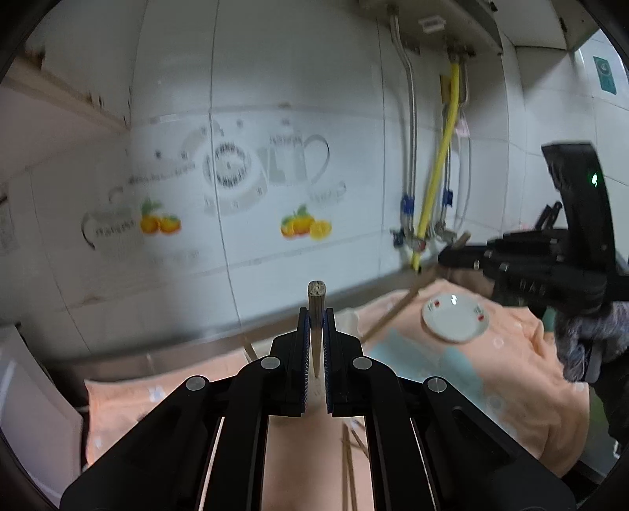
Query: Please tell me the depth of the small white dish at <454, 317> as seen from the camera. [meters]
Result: It's about 0.547 m away.
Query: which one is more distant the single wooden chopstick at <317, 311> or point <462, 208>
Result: I'd go with point <462, 208>.
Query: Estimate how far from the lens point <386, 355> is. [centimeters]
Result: 47.1 cm, roughly.
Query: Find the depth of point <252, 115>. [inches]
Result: Point <252, 115> sits about 12.3 in away.
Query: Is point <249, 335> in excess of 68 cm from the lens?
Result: No
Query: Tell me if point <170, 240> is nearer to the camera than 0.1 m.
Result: No
